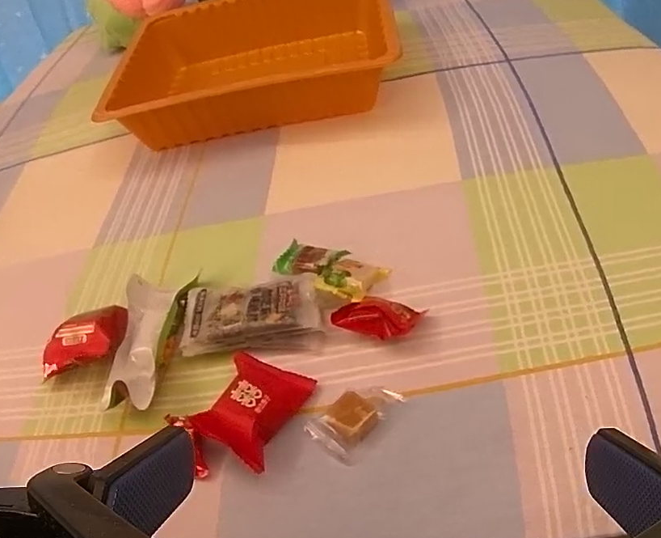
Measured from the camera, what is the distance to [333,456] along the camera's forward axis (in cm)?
30.0

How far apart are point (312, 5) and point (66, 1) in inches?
33.73

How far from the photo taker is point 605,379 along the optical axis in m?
0.295

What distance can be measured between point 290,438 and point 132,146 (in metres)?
0.383

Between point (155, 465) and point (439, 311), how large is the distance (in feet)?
0.867

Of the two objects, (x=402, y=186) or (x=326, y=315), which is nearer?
(x=326, y=315)

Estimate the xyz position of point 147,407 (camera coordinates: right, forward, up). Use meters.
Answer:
(-0.103, 0.321, -0.076)

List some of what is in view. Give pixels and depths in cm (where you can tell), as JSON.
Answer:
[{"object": "red candy", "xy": [252, 404], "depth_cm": 30.1}, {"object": "orange tray", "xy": [250, 69]}]

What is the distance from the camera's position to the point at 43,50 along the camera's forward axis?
1.313 metres

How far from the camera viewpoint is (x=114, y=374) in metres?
0.336

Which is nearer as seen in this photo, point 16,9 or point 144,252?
point 144,252

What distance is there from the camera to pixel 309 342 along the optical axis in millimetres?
351

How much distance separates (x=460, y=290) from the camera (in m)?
0.361

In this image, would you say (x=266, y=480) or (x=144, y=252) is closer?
(x=266, y=480)

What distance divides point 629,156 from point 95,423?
0.420 meters

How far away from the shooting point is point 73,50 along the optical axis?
0.859 m

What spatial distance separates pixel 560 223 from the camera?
15.12 inches

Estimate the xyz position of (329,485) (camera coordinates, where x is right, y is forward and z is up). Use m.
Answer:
(-0.002, 0.289, -0.107)
